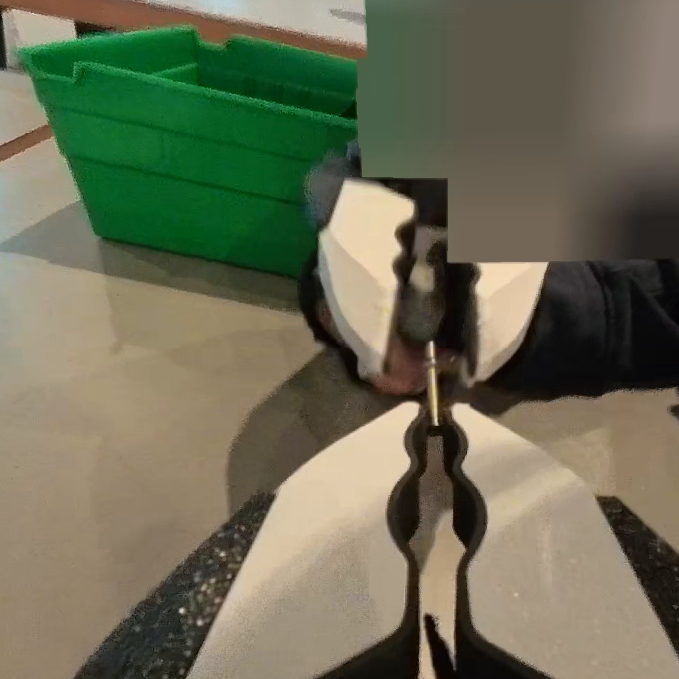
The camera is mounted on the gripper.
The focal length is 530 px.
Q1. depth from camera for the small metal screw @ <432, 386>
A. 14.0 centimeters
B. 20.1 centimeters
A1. A. 14.0 centimeters

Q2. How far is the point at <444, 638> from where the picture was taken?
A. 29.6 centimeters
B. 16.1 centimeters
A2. B. 16.1 centimeters

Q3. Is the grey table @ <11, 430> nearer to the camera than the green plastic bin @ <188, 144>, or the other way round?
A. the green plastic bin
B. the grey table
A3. B. the grey table

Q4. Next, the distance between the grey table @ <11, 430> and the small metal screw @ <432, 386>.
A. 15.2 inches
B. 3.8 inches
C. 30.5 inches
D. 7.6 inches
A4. D. 7.6 inches

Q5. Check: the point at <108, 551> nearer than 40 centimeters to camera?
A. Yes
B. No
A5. A. Yes

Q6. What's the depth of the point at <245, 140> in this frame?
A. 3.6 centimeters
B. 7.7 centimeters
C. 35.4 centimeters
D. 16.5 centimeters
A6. C. 35.4 centimeters

